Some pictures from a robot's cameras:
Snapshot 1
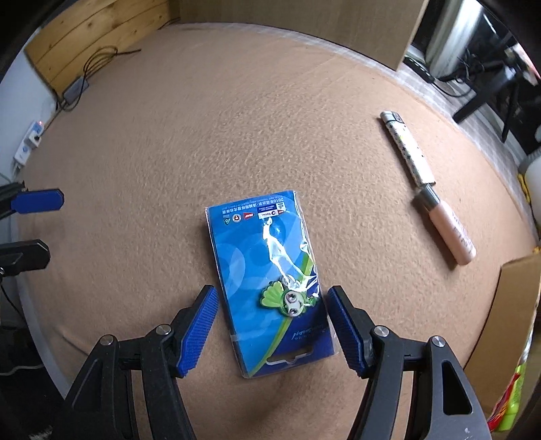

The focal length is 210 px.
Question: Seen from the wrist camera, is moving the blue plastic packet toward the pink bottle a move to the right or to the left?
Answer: right

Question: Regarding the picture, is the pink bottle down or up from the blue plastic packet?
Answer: up

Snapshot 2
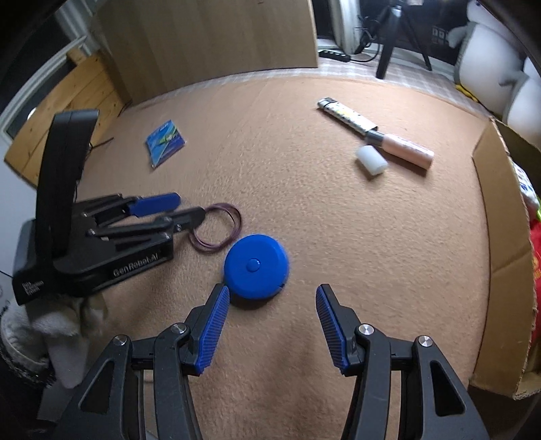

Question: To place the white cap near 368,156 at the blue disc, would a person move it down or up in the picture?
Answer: down

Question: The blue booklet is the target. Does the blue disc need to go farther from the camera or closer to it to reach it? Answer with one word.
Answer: farther

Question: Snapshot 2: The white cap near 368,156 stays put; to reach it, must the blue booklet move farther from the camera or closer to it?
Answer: closer

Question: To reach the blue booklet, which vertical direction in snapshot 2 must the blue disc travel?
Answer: up

